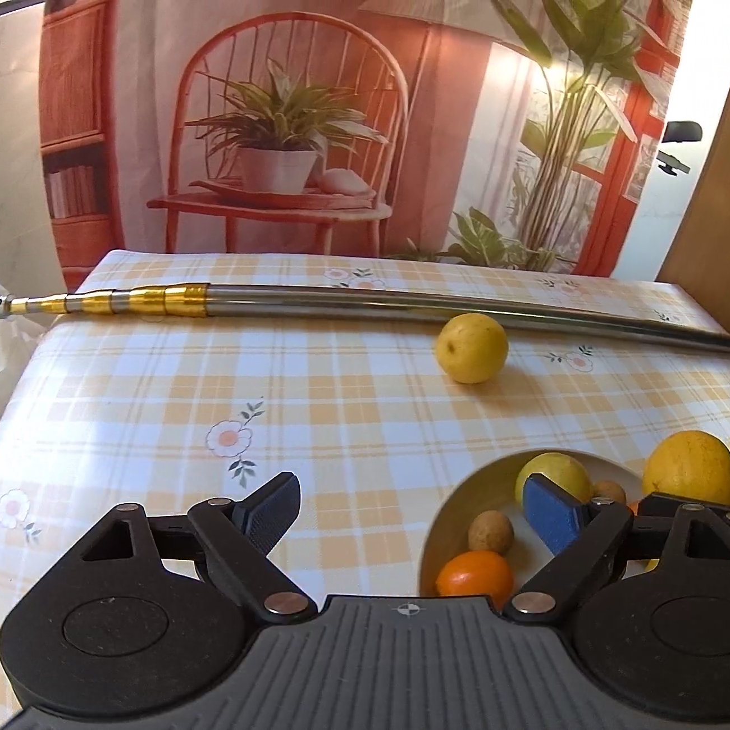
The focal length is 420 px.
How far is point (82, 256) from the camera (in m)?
0.658
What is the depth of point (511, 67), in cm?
55.2
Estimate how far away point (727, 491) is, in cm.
15.4
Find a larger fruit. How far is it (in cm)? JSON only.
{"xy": [690, 465], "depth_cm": 16.6}
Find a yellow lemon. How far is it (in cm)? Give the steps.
Location: (471, 346)
Edges: (447, 373), (497, 322)
Size in the image = √((497 - 447)² + (373 - 322)²) = 71 px
True size ≈ 5.5 cm
Depth = focal length · true size / size in the image = 420 · 5.5 / 71 = 32.5 cm
